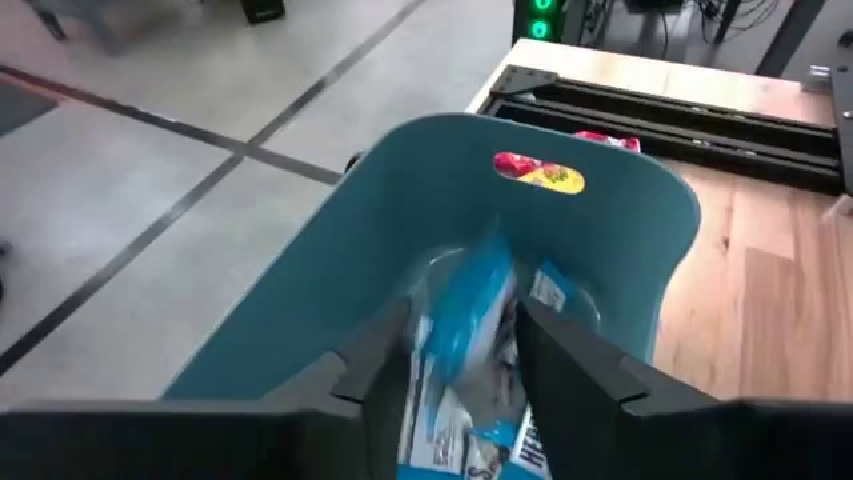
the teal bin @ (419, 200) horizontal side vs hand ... Left
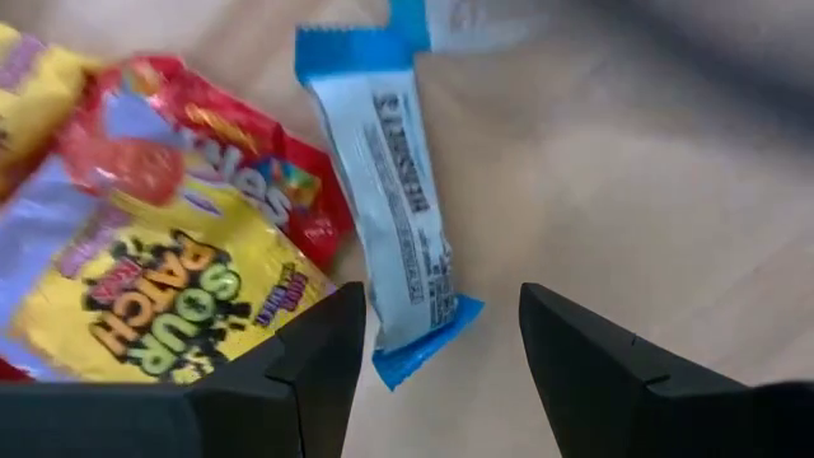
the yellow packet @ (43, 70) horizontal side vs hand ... Left
